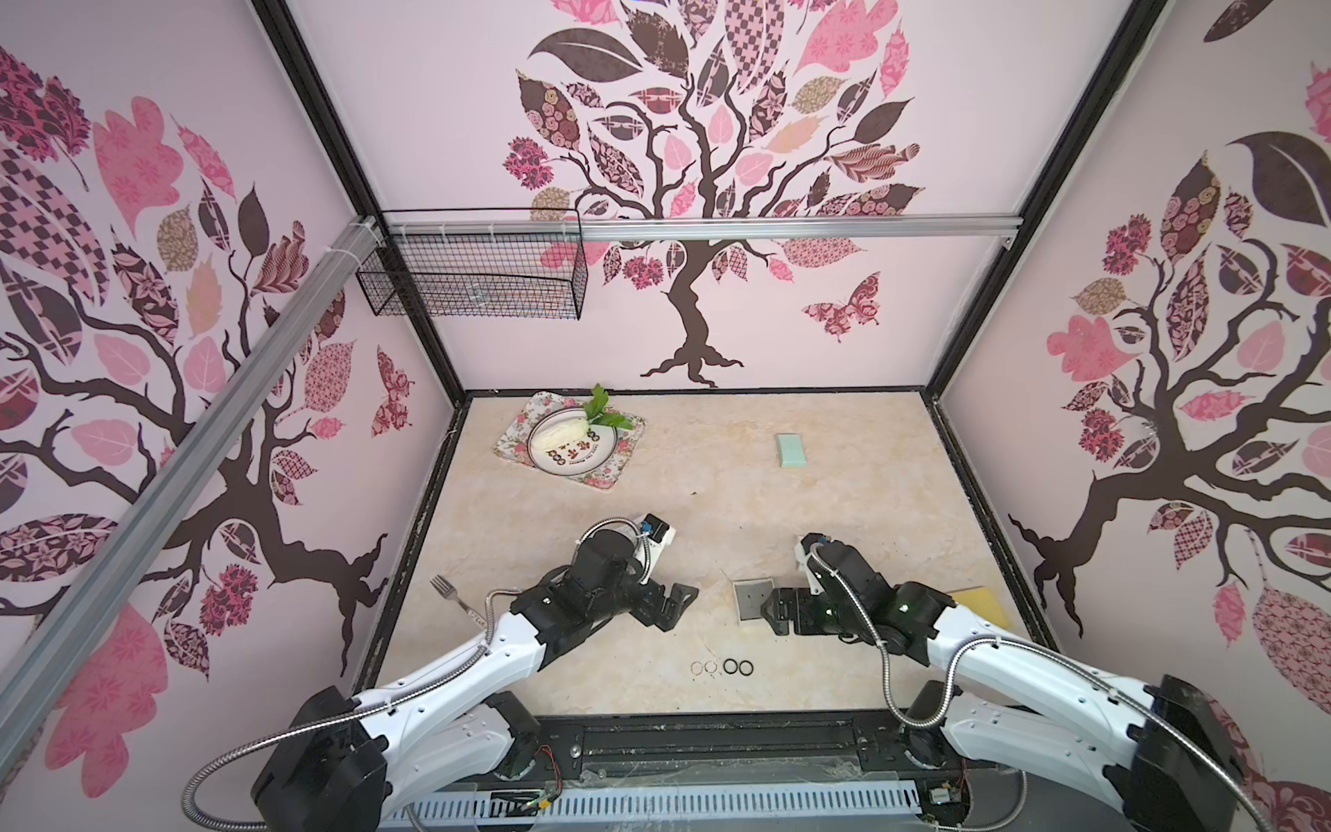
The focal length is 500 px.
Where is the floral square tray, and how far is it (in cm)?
(554, 433), 108.2 cm
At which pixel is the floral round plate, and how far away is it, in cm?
(564, 442), 109.7 cm
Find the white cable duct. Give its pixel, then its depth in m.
(715, 802), 0.713 m
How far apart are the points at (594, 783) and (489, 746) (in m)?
0.210
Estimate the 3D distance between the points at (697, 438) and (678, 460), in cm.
7.8
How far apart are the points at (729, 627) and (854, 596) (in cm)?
32.1
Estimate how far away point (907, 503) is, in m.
1.036
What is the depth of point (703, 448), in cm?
113.5
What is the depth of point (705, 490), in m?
1.060
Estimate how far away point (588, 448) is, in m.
1.112
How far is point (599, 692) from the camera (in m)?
0.808
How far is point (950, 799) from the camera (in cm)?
74.3
